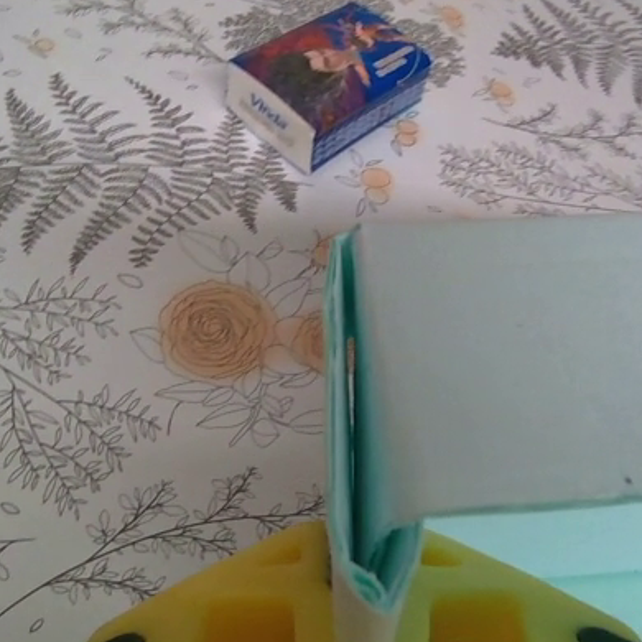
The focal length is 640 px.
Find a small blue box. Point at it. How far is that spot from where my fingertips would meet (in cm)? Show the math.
Where the fingertips would meet: at (360, 560), depth ~ 9.4 cm
Small blue box: at (321, 84), depth ~ 25.5 cm
Forward = object depth - fingertip depth = 25.5 - 9.4 = 16.1 cm
Right of the fingertips ~ -1.2 cm
Down from the fingertips ~ -13.0 cm
Total distance = sqrt(forward**2 + right**2 + down**2) = sqrt(16.1**2 + (-1.2)**2 + (-13.0)**2) = 20.7 cm
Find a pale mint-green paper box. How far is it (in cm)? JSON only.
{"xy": [570, 372], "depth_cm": 5.7}
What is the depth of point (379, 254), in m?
0.07
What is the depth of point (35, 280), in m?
0.22
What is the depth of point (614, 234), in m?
0.07
